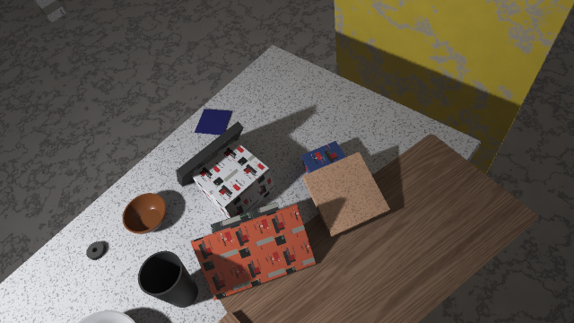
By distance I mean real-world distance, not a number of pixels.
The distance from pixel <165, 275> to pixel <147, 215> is 0.157 m.
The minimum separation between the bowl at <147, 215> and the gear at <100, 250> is 0.054 m.
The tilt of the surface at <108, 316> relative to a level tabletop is 67°.
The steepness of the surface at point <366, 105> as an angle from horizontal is 0°.
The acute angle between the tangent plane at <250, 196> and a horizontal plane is 90°.
